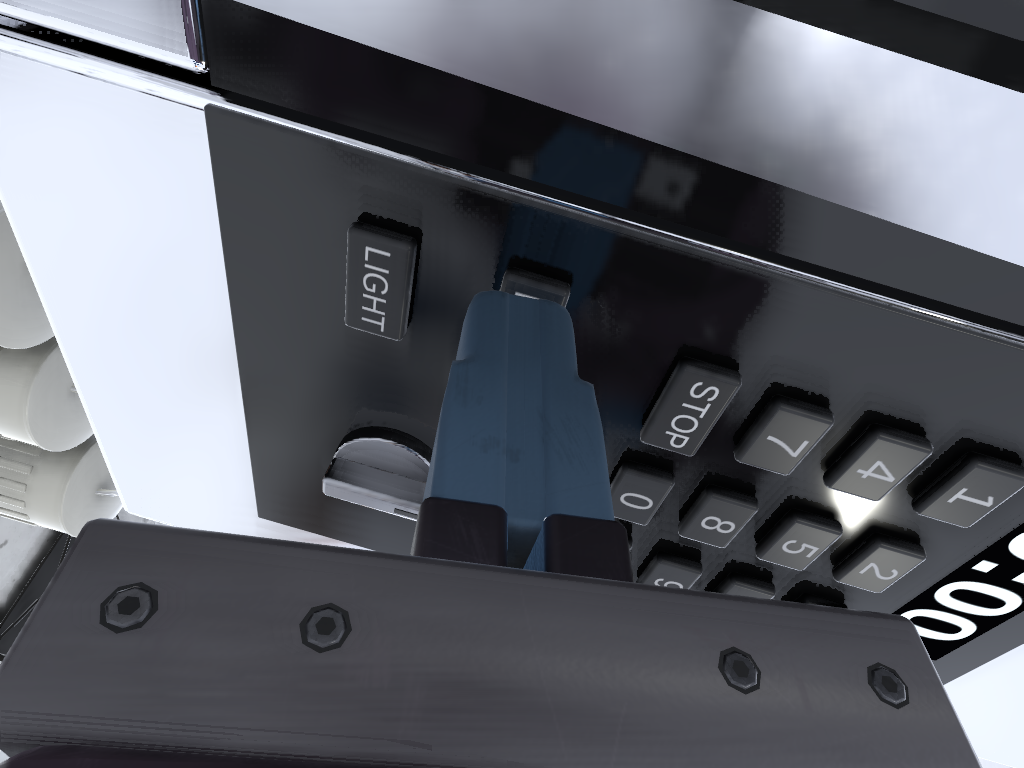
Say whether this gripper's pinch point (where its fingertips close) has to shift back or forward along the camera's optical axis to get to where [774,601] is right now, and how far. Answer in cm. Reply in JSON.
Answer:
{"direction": "back", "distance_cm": 5.9}

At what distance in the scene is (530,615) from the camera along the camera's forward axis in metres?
0.064

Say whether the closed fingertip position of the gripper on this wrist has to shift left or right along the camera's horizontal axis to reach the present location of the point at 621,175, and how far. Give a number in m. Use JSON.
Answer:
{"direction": "right", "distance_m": 0.023}

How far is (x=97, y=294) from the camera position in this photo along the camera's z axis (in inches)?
6.53

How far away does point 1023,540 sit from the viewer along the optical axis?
16.1cm

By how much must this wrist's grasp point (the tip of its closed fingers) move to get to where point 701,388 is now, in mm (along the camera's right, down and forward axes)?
(46, 5, 10)

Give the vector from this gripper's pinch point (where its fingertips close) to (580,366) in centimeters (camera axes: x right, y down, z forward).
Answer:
(1.9, 0.0, 1.8)

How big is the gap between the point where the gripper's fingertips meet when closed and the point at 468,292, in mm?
21

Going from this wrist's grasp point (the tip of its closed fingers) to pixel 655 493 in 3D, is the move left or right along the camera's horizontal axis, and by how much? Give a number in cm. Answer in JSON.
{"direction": "right", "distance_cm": 4.1}

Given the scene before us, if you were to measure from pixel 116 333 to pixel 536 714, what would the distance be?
0.171 meters

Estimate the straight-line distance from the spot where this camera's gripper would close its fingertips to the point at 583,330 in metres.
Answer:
0.023

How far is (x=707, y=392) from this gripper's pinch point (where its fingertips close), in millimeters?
49

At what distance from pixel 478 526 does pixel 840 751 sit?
44mm

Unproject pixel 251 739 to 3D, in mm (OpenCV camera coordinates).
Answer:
(-22, 30, 51)

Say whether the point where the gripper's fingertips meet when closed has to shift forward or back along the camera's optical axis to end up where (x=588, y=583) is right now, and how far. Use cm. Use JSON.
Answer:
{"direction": "back", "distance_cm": 6.3}

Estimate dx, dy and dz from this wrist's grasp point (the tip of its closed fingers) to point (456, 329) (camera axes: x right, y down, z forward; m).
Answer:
(-0.012, -0.009, 0.018)

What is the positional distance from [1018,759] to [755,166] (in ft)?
1.025

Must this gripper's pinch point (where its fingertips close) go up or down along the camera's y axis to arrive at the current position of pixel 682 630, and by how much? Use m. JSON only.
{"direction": "down", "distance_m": 0.031}

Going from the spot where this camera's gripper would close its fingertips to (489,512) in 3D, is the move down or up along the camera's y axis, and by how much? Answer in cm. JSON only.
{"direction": "down", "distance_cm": 2.1}

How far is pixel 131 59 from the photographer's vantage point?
126mm
